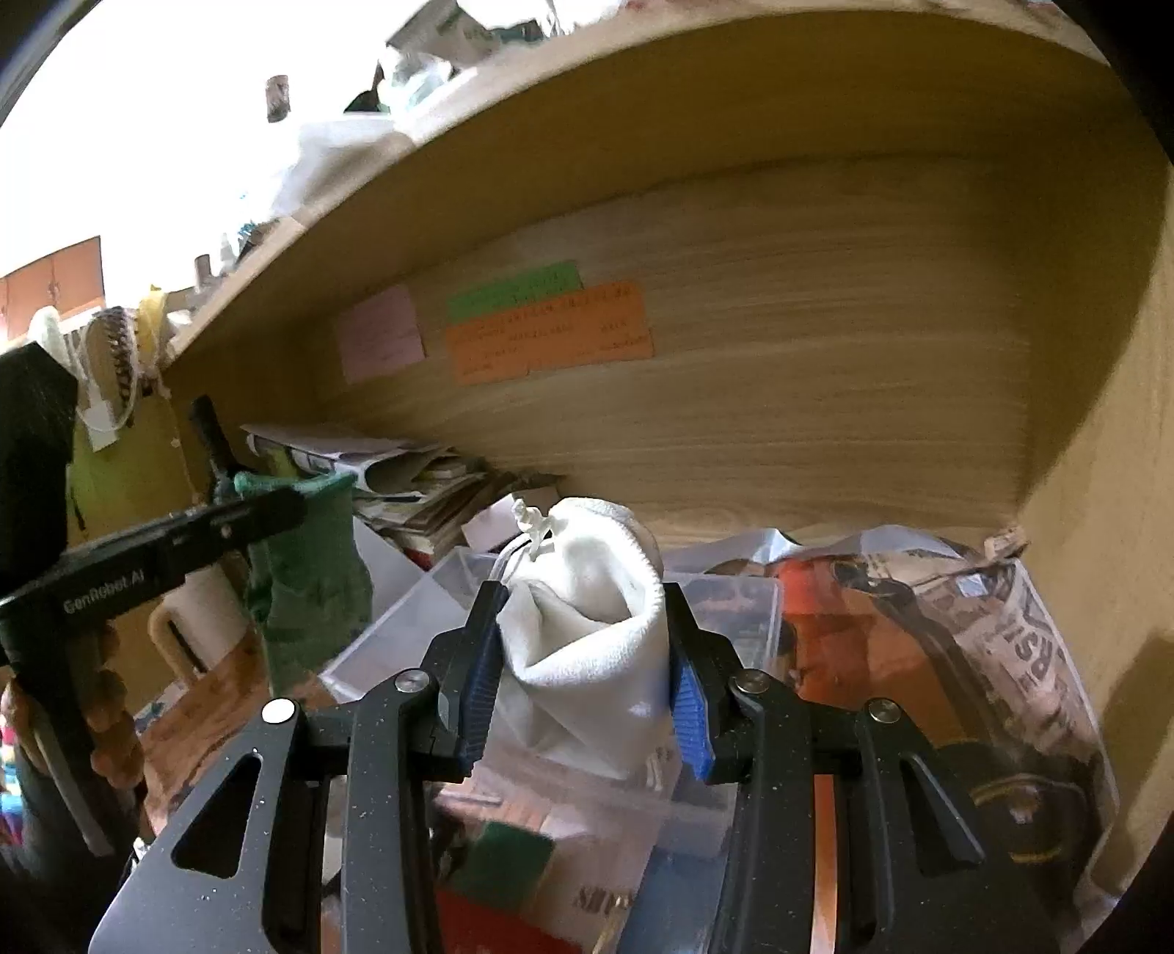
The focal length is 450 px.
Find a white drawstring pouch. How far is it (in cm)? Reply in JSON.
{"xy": [588, 717], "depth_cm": 9.8}
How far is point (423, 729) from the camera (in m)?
0.07
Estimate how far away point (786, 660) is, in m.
0.27
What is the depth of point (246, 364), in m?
0.43
